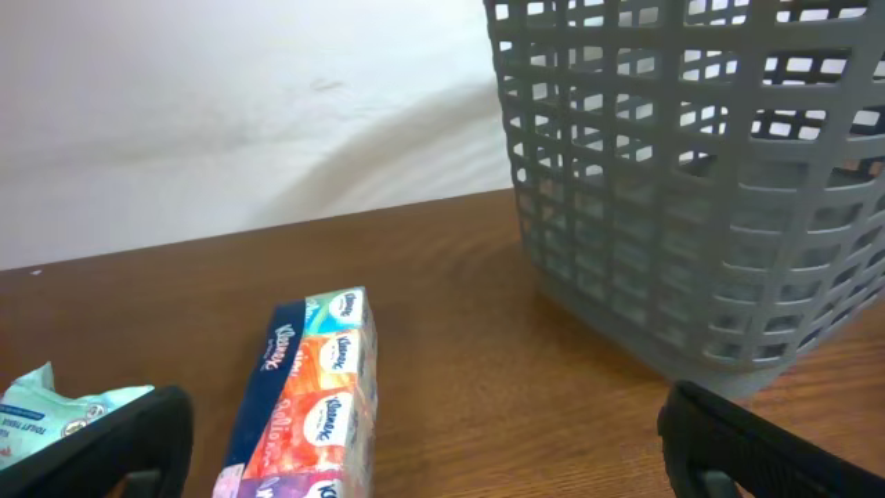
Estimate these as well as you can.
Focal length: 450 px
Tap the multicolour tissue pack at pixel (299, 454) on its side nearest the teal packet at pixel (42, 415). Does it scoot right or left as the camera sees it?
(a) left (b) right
(b)
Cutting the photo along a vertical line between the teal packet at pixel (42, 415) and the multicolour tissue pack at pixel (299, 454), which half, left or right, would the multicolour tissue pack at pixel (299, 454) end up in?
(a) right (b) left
(a)
